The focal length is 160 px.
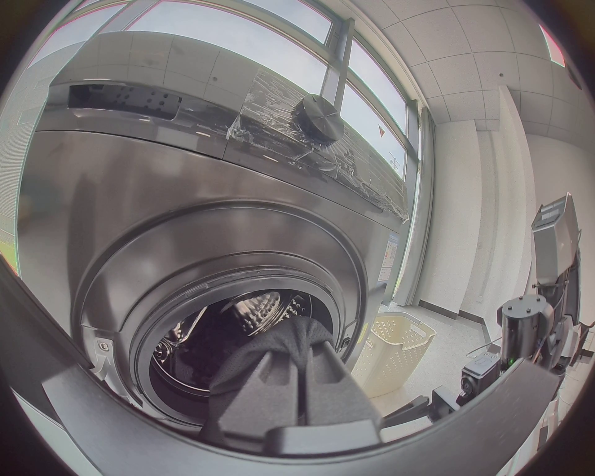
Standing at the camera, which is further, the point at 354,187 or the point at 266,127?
the point at 354,187

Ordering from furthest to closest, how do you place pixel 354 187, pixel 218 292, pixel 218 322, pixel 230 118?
1. pixel 218 322
2. pixel 354 187
3. pixel 218 292
4. pixel 230 118

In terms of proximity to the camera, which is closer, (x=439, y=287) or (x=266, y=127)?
(x=266, y=127)

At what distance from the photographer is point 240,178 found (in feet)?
0.419

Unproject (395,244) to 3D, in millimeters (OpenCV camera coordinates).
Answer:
(221, 16, 326)

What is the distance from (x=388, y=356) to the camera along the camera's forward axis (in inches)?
18.72

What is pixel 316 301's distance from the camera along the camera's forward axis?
0.754 ft

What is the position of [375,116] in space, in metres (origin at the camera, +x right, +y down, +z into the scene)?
(0.767, -1.187, 1.253)

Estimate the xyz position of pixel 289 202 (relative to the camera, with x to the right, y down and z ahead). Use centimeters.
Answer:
(-0.7, -3.5, 15.9)

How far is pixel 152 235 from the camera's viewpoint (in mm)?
99

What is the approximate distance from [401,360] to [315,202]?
0.773m

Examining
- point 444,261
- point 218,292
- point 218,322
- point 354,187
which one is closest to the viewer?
point 218,292

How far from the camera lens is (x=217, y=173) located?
4.57 inches

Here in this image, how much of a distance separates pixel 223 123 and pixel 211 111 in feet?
0.045

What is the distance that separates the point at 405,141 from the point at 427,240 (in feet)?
4.468

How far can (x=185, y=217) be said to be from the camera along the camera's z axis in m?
0.112

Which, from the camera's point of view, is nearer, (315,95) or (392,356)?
(315,95)

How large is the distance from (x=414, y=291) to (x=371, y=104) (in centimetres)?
224.5

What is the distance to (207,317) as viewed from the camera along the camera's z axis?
1.322 feet

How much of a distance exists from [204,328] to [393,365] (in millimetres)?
725

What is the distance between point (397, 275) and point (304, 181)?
2.064 m

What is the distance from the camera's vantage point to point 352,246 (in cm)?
23.1

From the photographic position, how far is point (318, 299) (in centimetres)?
22.2
